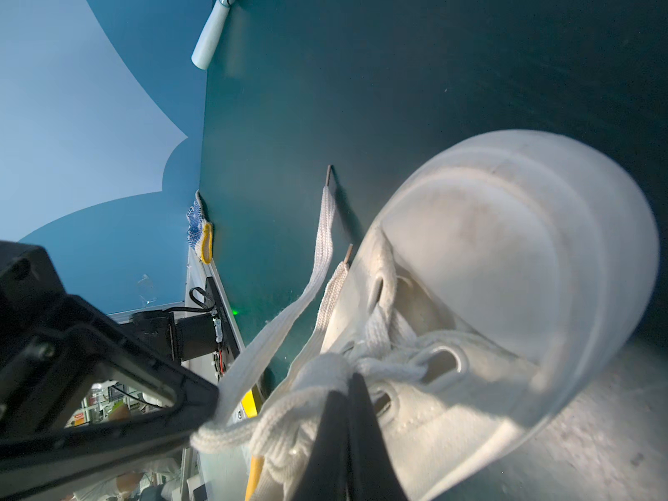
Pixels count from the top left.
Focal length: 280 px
Measured from the camera, the point at 162,55 is 476 millimeters away.
Along the camera's viewing axis, the point at 92,165 is 539 millimeters out.
In this image, the depth of the point at 163,415 is roughly 108 millimeters.
In this image, the depth of the point at 285,178 is roughly 280 millimeters.
Straight-line distance, the point at 92,165 to the point at 43,113: 97 millimeters.
Judging by eye, the point at 360,156 is 190 millimeters from the camera.
